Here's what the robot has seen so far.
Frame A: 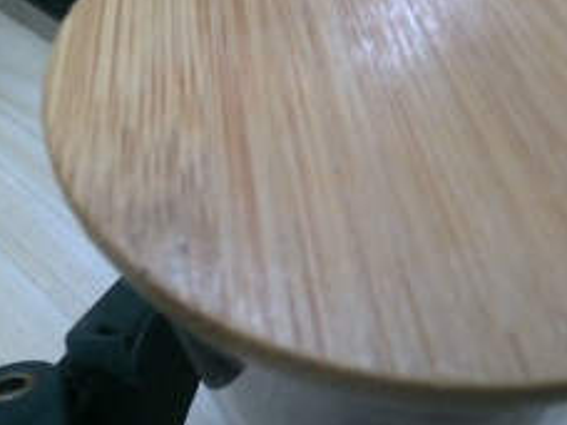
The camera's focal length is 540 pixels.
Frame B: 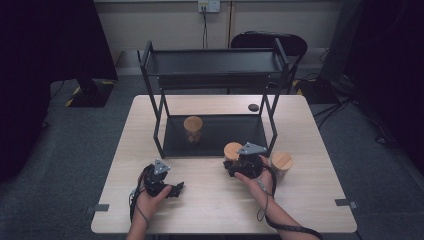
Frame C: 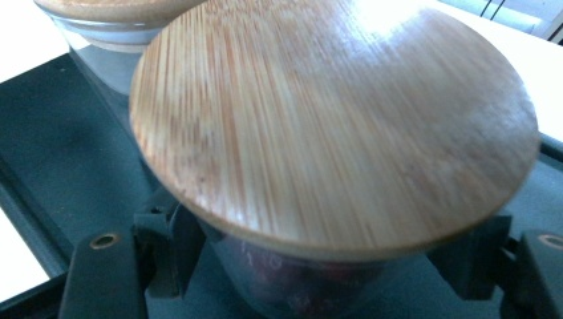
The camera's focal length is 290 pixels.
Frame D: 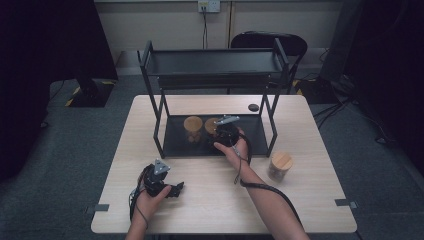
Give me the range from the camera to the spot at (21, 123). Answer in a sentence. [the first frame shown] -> That's 19.4 centimetres.
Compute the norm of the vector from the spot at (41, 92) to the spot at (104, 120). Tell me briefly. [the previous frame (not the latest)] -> About 4.8 centimetres apart.
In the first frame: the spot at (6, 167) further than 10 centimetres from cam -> Yep.
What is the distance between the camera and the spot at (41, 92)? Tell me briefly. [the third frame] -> About 16.9 centimetres from the camera.
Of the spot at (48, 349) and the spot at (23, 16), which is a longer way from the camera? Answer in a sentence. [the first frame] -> The spot at (23, 16), it's more distant.
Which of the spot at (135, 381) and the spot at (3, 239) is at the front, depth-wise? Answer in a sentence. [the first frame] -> The spot at (135, 381) is nearer the lens.
